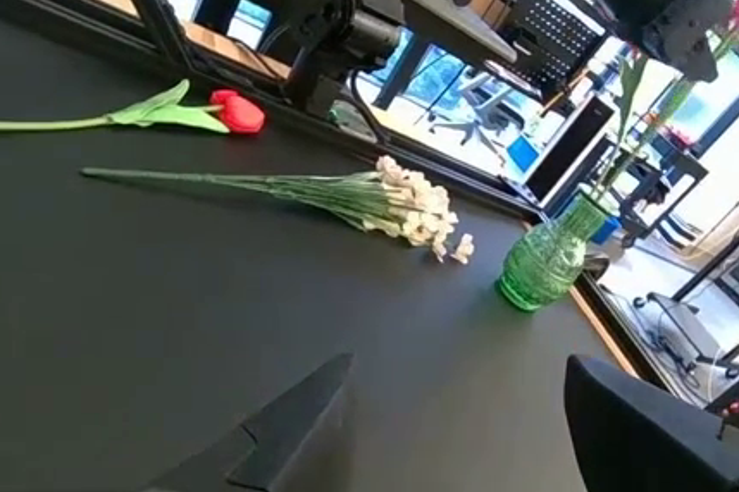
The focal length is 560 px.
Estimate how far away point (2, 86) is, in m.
0.391
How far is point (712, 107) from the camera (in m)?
4.857
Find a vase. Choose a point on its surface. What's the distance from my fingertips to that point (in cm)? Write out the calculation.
Where the fingertips would meet: pixel (477, 379), depth ≈ 10.9 cm
Vase: pixel (543, 264), depth ≈ 57.0 cm
Forward = object depth - fingertip depth = 57.0 - 10.9 = 46.1 cm
Right of the fingertips ≈ 11.1 cm
Down from the fingertips ≈ -3.9 cm
Straight-line distance = √(forward² + right² + down²) = √(46.1² + 11.1² + (-3.9)²) = 47.6 cm
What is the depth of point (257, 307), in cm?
37.2
